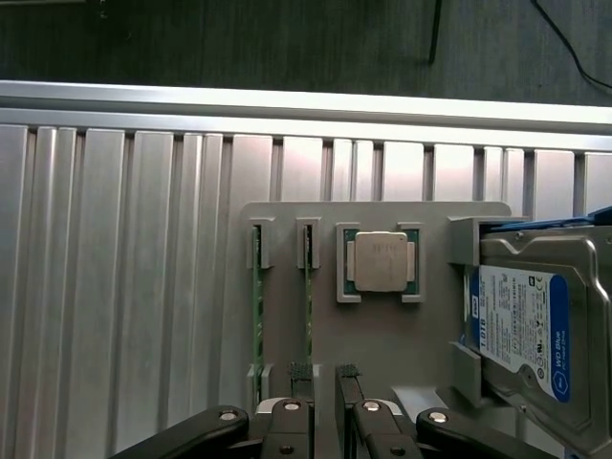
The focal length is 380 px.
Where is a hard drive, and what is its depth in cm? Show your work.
Position in the image: (540, 284)
Endpoints: (539, 229), (539, 425)
Span in the image = 425 - 229 = 196 px
Physical span ≈ 9.9 cm
Depth = focal length · physical span / span in the image = 380 · 9.9 / 196 = 19.2 cm
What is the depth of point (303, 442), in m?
0.089
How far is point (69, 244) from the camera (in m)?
0.297
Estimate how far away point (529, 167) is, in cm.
29.9
